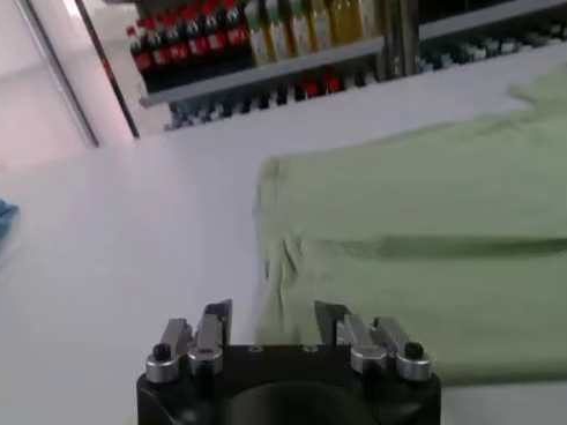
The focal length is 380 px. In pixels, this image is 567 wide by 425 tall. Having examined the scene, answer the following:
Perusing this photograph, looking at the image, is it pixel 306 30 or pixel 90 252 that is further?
pixel 306 30

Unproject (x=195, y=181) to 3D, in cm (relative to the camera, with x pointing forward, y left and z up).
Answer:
(51.7, 12.2, 4.2)

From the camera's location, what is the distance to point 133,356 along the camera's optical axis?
28.6 cm

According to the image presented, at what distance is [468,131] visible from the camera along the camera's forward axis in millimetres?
450

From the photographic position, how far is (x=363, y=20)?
124.1 cm

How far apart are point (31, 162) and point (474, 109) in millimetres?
2486

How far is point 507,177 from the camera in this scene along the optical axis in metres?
0.373

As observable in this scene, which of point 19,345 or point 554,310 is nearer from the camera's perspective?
point 554,310

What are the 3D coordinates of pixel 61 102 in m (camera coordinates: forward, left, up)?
(2.005, 1.232, 0.612)

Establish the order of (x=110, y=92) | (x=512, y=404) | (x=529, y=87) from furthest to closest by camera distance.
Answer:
(x=110, y=92) > (x=529, y=87) > (x=512, y=404)

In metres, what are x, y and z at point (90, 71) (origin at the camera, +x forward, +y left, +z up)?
(1.943, 1.032, 0.755)

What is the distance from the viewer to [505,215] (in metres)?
0.329

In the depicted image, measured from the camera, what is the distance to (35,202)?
0.570 metres

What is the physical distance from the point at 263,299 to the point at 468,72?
52.0 cm

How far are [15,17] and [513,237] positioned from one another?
7.617ft

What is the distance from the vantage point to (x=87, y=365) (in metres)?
0.286

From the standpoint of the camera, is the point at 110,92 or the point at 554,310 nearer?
the point at 554,310

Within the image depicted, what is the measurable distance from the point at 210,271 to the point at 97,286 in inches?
4.73

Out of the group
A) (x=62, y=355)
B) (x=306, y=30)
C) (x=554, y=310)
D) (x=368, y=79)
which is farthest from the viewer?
(x=368, y=79)

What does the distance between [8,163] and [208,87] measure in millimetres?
1698

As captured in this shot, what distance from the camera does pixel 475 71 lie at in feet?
2.019

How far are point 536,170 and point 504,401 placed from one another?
0.243 m

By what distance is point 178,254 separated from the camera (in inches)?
15.23
